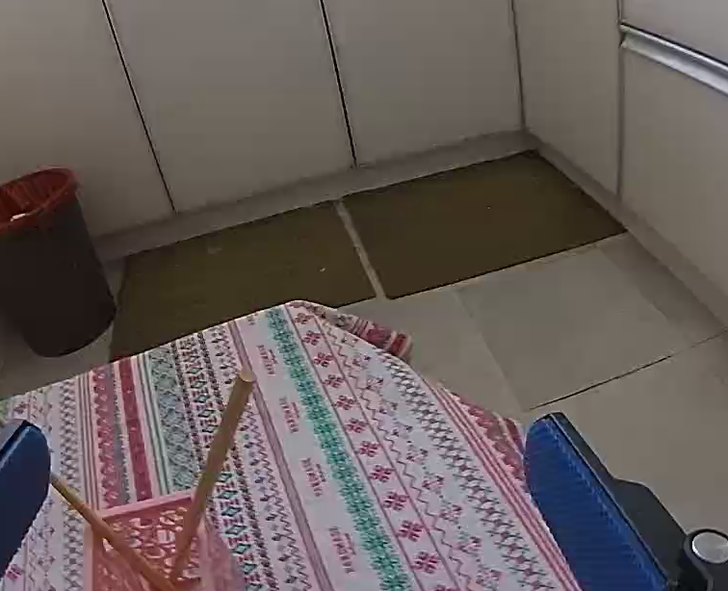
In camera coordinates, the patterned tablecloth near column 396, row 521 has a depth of 40cm.
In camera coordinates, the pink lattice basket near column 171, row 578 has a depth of 32cm.
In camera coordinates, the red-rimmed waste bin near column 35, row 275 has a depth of 93cm.
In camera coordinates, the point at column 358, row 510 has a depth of 42cm.
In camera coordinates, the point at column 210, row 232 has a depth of 129cm.
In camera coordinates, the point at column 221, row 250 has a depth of 124cm.
